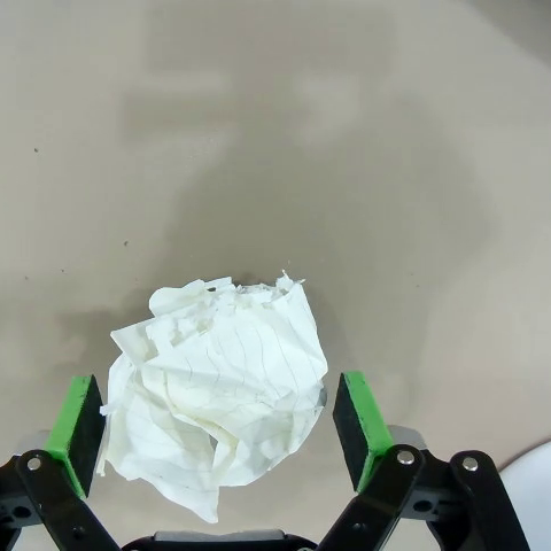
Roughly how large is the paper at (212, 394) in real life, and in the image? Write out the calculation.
True span ≈ 6.7 cm
Edges: (110, 386), (324, 403)
Span in pixels = √((324 − 110)² + (403 − 386)²) = 215 px
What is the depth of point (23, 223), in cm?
13.2
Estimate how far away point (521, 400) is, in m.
0.18
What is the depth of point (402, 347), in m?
0.16
